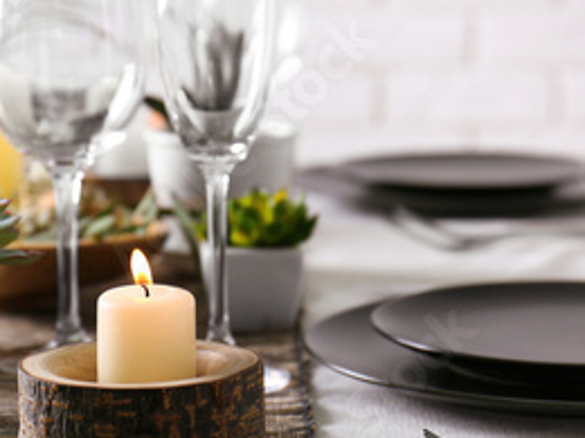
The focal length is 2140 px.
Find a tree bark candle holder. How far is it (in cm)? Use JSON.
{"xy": [142, 425], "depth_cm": 82.3}
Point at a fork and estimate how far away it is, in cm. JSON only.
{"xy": [509, 232], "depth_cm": 138.6}
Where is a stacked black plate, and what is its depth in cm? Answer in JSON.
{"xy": [482, 183], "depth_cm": 148.7}
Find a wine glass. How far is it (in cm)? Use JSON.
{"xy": [214, 28], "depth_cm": 94.6}
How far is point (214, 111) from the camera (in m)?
0.96
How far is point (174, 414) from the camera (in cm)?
82.5
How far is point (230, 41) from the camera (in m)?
0.95
